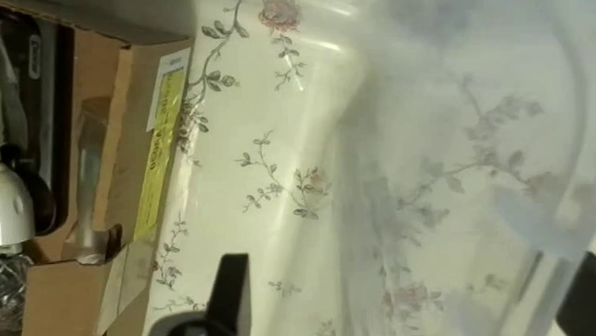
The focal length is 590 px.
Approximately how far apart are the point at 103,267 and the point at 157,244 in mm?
97

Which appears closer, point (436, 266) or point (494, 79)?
point (494, 79)

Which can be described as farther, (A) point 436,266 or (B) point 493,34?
(A) point 436,266

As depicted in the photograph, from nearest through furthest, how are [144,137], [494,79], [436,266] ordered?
[144,137] < [494,79] < [436,266]

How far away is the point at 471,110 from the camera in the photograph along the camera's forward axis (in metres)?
0.360

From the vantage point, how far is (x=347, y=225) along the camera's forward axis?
1.286 feet

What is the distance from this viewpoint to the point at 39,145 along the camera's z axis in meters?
0.380

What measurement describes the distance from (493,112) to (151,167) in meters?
0.206

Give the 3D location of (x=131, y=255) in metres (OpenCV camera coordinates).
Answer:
(-0.099, 0.052, 0.351)

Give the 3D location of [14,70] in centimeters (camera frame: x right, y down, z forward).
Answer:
(-17.5, -5.9, 36.9)

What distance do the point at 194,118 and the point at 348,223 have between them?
0.122 meters

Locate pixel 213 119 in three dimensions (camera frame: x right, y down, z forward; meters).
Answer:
(-0.054, -0.031, 0.385)

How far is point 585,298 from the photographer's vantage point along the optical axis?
147 mm

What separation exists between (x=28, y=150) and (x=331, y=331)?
236 mm

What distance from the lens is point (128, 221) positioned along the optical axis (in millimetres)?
334

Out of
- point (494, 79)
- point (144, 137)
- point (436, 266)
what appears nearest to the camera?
point (144, 137)

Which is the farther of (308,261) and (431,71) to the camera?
(308,261)

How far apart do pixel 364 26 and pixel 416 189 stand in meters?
0.106

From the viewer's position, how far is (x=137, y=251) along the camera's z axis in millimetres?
365

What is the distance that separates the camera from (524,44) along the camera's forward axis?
1.127 feet

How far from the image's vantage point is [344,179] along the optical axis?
1.259ft

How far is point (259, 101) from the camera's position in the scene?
1.240 ft

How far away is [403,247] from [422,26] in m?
0.141
